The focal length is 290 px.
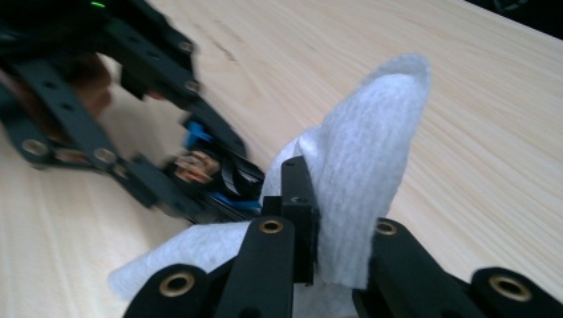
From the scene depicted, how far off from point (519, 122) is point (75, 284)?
1.119 feet

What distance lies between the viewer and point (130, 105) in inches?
9.66

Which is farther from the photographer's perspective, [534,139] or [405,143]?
[534,139]

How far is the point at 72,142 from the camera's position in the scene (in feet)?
0.39

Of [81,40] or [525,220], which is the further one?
[525,220]

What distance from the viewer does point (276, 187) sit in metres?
0.10

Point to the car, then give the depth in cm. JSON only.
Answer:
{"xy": [218, 179], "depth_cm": 13.0}

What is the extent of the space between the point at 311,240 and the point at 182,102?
0.11 metres

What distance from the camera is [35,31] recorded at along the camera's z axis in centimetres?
11.2

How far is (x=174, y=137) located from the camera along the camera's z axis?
22.4cm

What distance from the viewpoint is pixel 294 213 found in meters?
0.07

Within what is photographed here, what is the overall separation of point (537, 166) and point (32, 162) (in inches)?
11.93

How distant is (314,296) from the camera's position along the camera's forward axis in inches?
3.20

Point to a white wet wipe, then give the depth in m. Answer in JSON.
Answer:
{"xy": [365, 153], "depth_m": 0.076}

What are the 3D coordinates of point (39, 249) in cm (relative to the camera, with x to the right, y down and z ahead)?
(-14.0, 5.3, 16.6)

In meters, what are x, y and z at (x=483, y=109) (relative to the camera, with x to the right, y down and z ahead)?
(0.179, -0.044, 0.253)

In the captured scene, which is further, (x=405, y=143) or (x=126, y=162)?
(x=126, y=162)

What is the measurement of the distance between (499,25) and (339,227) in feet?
1.38

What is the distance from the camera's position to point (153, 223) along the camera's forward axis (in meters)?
0.18
